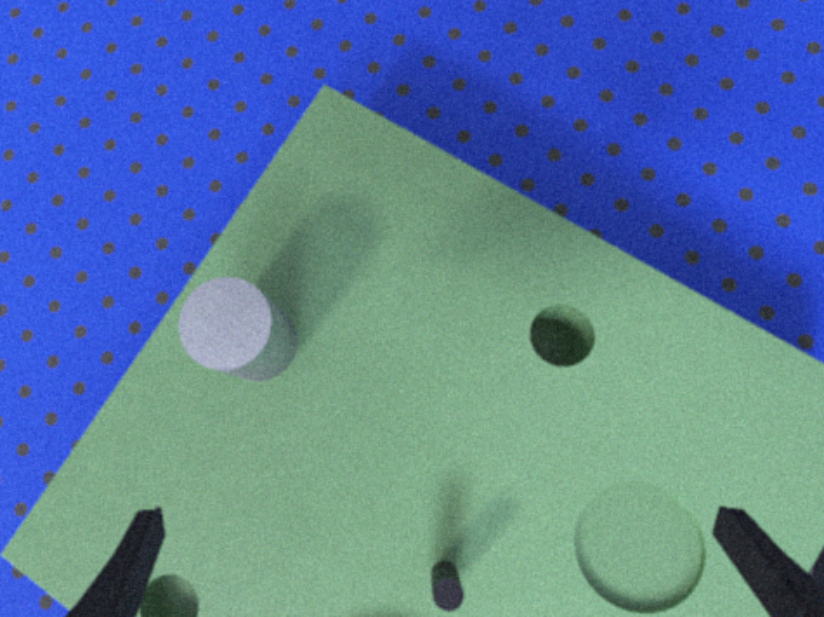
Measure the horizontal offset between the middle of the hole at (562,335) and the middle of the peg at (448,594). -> Roughly 8 centimeters
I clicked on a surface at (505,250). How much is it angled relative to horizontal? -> Roughly 0 degrees
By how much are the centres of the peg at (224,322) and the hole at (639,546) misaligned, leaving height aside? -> Roughly 12 centimeters
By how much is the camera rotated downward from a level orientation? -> Roughly 79 degrees
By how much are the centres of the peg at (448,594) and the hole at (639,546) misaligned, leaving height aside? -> Roughly 5 centimeters
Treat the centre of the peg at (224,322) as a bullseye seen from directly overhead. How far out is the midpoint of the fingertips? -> Roughly 7 centimeters
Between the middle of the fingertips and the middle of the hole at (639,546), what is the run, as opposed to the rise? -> Roughly 6 centimeters
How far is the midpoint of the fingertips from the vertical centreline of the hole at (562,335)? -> Roughly 6 centimeters
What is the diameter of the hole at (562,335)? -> Roughly 2 centimeters
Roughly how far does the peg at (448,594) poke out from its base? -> Roughly 2 centimeters
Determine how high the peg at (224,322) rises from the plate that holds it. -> Roughly 4 centimeters
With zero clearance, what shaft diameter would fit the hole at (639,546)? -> Roughly 3 centimeters
